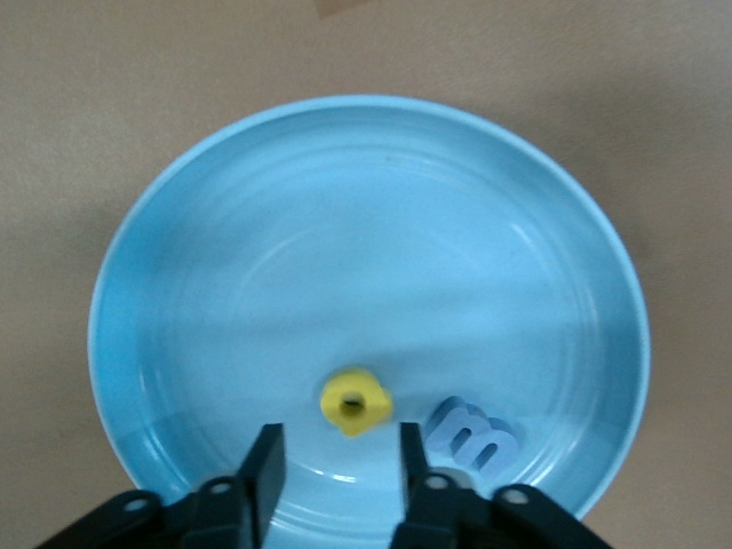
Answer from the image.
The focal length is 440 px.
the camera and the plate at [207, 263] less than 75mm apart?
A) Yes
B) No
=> B
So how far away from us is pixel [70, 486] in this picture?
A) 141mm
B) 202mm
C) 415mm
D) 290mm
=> B
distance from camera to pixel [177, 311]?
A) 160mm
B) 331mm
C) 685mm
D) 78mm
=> A
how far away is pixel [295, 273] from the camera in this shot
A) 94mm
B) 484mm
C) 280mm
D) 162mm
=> D
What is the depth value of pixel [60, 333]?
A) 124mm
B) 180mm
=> B
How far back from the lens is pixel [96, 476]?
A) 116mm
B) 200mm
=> B
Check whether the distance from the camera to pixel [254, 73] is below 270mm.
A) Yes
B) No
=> A
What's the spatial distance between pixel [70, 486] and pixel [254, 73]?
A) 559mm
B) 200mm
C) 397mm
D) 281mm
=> B
